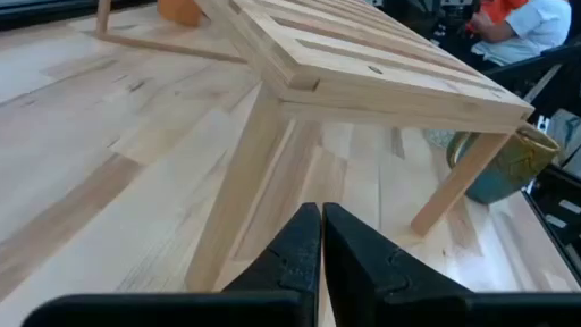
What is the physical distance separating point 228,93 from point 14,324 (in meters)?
0.353

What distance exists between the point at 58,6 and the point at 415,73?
0.443 metres

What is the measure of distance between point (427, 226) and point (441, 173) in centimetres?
22.1

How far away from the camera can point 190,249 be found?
0.257m

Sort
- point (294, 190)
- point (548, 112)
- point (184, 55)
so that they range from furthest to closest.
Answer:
point (548, 112)
point (184, 55)
point (294, 190)

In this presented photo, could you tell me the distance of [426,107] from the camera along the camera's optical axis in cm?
21.9

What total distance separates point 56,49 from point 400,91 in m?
0.389

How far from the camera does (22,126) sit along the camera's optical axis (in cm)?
28.8

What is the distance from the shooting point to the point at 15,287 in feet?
0.636

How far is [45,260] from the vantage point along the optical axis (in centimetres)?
21.1

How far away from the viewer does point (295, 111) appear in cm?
16.1

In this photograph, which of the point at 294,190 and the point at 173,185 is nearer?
the point at 173,185

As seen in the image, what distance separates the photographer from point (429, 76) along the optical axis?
23.4 cm

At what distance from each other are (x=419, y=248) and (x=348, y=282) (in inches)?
13.14

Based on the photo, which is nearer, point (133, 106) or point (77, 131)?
point (77, 131)

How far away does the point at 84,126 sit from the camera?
32.0 cm

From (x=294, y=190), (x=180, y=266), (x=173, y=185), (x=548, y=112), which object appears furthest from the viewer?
(x=548, y=112)

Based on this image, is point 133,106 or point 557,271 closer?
point 133,106

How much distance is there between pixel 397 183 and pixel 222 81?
27.4cm

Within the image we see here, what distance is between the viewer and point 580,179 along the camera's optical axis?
77.5cm

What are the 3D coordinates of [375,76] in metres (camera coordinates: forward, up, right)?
(0.178, 0.042, 0.041)

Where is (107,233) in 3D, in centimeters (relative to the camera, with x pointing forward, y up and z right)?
(24.2, -4.6, -12.2)

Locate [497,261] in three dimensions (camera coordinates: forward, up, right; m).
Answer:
(0.424, -0.113, 0.238)
